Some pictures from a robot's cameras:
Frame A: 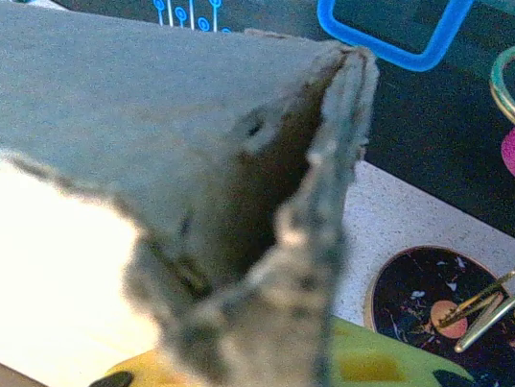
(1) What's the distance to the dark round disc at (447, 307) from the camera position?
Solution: 35.8 cm.
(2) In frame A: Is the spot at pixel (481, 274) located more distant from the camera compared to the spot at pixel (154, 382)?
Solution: Yes.
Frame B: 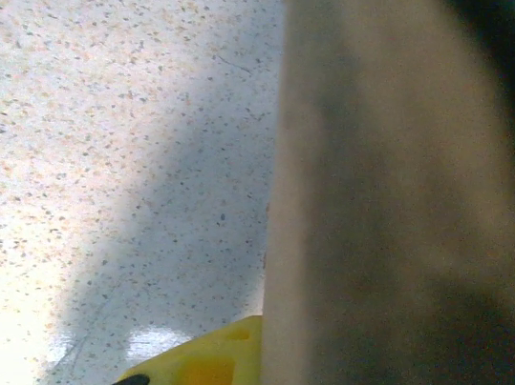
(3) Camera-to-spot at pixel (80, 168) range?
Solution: 27.0 cm.
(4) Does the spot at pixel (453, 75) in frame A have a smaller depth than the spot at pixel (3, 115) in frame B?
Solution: No.
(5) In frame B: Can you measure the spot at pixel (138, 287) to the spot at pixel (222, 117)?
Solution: 14.8 cm.
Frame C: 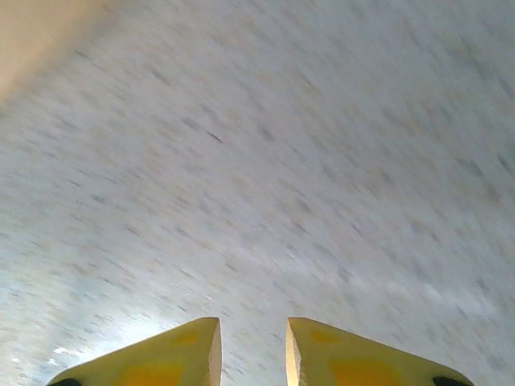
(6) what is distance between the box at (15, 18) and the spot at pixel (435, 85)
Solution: 18.3 cm.
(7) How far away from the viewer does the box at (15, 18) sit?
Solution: 17.8 cm.
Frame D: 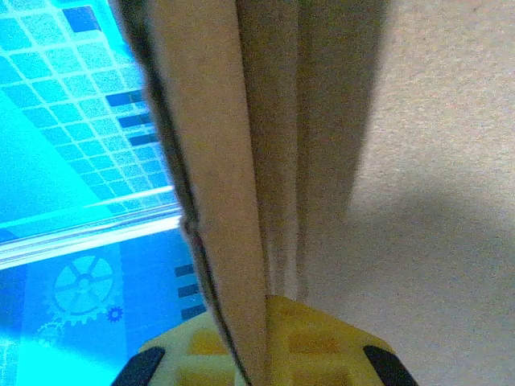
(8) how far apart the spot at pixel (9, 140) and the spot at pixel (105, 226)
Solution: 26.9 cm.
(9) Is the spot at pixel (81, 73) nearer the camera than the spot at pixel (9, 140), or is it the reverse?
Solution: The spot at pixel (81, 73).
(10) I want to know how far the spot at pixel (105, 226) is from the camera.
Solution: 66.6 cm.
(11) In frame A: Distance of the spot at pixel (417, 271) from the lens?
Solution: 37.8 cm.
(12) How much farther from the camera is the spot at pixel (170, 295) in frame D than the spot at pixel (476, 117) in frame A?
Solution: 26.7 cm.
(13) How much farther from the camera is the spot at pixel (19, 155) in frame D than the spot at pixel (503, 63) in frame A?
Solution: 35.1 cm.
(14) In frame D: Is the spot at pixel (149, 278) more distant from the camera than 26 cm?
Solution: Yes.
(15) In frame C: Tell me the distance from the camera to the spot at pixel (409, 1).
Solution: 10.8 cm.
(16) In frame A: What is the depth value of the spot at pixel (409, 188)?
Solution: 45.9 cm.
